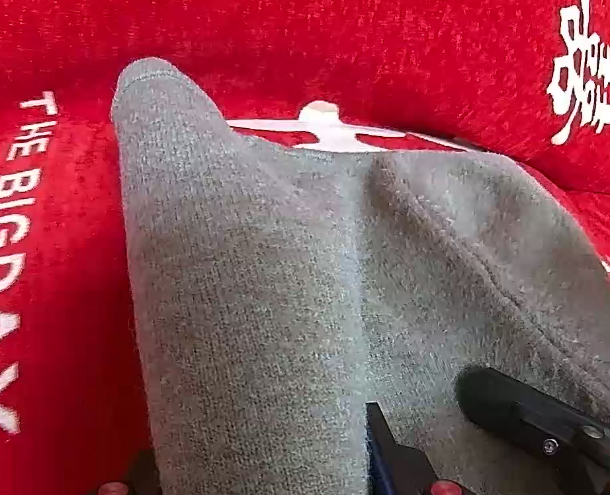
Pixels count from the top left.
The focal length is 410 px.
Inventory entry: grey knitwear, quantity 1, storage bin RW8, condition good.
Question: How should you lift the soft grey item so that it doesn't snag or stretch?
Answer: Grip a fold gently, lift slowly

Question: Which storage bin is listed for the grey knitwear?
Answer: Bin RW8

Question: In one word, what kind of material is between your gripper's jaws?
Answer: Fabric

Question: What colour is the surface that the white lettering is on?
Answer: Bright red

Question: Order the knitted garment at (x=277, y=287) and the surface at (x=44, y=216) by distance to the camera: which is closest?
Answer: The knitted garment at (x=277, y=287)

